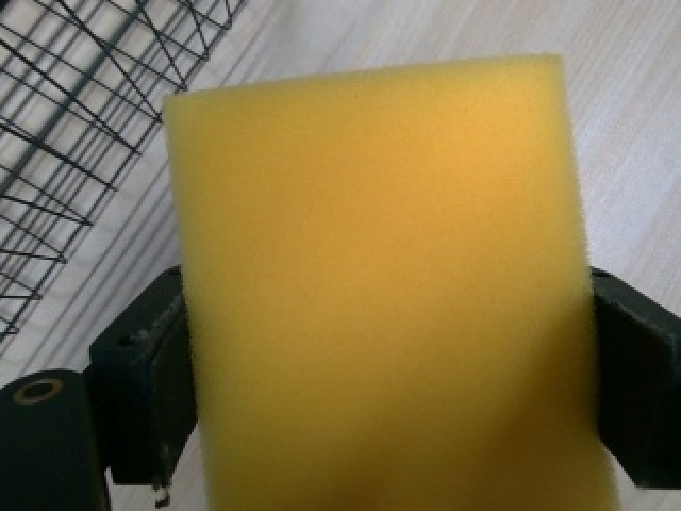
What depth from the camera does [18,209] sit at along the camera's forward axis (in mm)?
146

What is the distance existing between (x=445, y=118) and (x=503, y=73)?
1.1 cm

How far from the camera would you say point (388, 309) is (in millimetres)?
68

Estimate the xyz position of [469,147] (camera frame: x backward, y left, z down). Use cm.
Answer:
(-6.7, -1.9, -1.6)

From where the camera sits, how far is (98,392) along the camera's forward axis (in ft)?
0.213

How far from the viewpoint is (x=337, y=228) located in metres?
0.067

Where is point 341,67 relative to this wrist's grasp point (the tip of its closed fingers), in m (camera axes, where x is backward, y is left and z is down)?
(-0.044, 0.010, -0.071)

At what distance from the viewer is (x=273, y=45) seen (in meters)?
0.155

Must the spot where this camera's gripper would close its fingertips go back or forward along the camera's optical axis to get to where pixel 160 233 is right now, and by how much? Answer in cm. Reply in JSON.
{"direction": "forward", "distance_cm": 3.6}

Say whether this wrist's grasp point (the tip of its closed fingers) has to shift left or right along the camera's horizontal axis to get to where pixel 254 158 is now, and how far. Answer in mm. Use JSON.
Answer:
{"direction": "left", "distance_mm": 23}

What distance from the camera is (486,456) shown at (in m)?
0.071

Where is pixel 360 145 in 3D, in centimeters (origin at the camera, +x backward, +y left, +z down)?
(-6.6, -0.3, -1.6)

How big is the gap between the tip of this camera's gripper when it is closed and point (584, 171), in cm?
9.5

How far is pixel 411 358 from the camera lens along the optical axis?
6.9cm

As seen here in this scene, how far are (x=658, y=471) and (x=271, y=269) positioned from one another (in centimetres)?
6.3

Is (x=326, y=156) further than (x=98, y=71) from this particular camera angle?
No

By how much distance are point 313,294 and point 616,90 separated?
0.502ft

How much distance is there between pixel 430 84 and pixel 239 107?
0.091 feet

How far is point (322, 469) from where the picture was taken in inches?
2.77

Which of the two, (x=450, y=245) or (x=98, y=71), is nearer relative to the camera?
(x=450, y=245)

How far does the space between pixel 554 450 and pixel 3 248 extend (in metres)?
0.162

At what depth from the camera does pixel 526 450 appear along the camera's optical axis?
72mm

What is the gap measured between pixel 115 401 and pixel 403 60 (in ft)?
0.456

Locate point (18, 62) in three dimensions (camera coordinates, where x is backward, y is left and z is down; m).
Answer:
(-0.149, 0.106, -0.063)

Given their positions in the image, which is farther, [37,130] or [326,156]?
[37,130]
